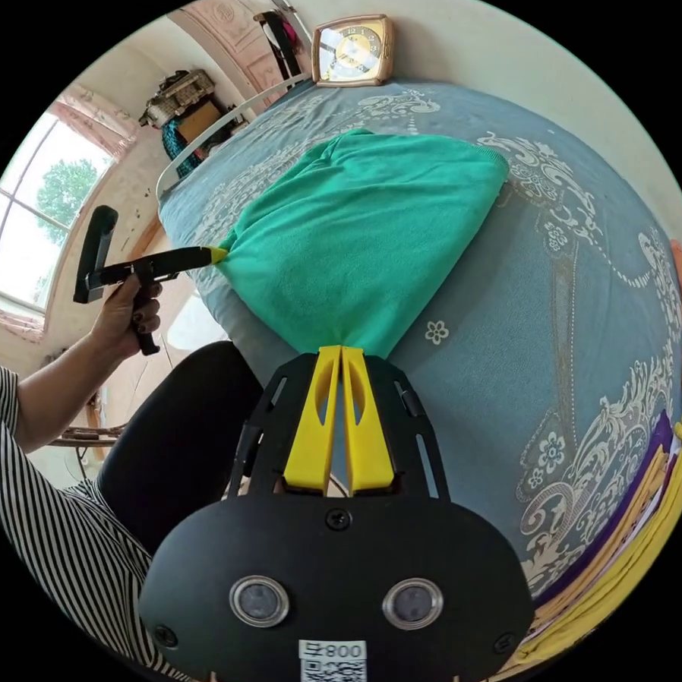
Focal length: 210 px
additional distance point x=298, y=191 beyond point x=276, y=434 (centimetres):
20.8
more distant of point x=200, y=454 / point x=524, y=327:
point x=200, y=454
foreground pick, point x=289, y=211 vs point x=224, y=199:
point x=289, y=211
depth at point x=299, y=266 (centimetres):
22.1
